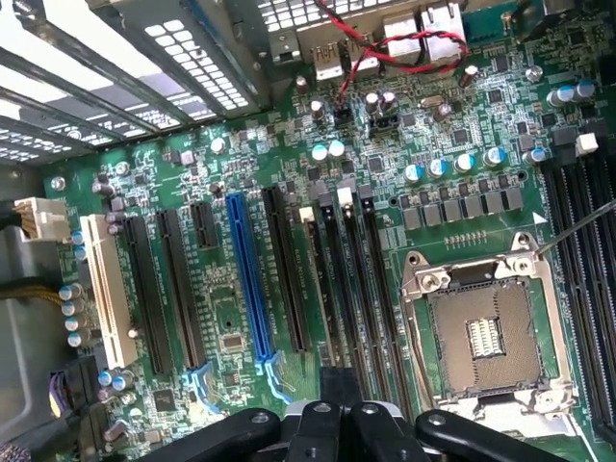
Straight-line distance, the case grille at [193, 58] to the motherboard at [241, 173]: 7.9 cm.
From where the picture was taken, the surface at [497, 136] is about 19.6 cm away.
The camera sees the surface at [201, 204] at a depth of 20.5 cm.
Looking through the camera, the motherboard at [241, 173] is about 21.2 cm away.
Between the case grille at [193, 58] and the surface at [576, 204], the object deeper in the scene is the surface at [576, 204].
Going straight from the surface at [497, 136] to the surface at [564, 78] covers 4.4 cm.
